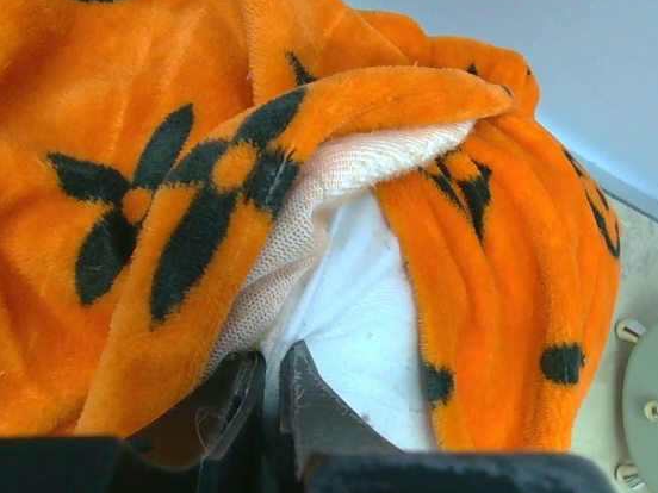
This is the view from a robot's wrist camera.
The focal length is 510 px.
Give the pixel coordinates of a pillow.
(x=349, y=310)
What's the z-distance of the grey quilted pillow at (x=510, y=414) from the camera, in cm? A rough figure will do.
I can't answer that: there isn't a grey quilted pillow in the photo.
